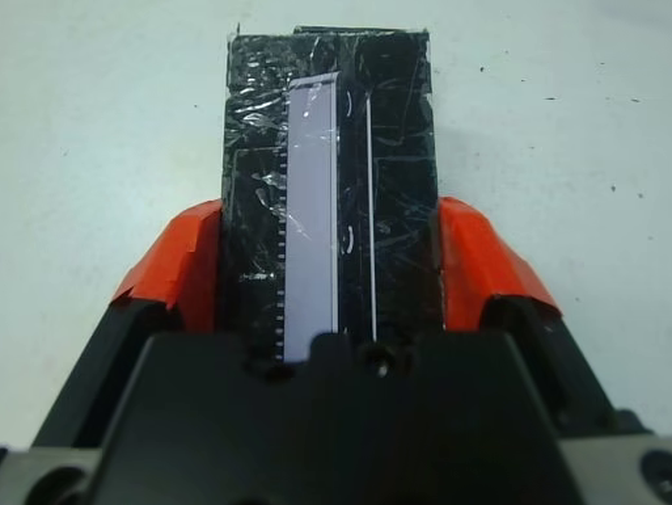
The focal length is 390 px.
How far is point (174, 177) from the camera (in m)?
0.147
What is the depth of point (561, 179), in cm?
14.4
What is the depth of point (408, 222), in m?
0.107
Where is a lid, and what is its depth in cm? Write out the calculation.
Pixel: (328, 167)
Endpoints: (223, 194), (436, 194)
Size in pixels = 436 - 223 = 213 px
Physical size: about 6.0 cm
Distance = focal length * physical size / size in pixels = 390 * 6.0 / 213 = 11.0 cm
